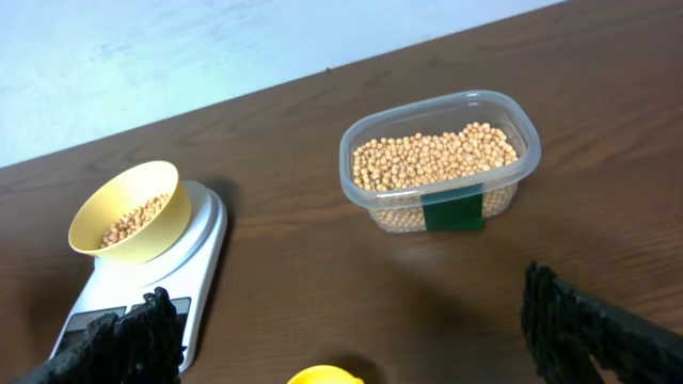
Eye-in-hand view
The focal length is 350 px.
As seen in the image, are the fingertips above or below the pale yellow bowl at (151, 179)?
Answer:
In the image, the fingertips are below the pale yellow bowl at (151, 179).
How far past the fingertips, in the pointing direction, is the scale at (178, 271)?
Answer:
Roughly 206 millimetres ahead of the tips.
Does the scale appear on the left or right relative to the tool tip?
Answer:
Confirmed: left.
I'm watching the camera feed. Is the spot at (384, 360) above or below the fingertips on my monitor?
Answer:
The spot at (384, 360) appears below the fingertips in the image.
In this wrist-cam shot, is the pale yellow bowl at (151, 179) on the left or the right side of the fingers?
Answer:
Left!
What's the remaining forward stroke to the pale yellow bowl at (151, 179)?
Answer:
Close to 288 millimetres.
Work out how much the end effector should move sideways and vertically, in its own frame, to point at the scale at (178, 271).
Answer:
It's 160 millimetres left and 145 millimetres down in the gripper's frame.
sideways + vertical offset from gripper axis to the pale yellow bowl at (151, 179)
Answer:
It's 215 millimetres left and 80 millimetres down.
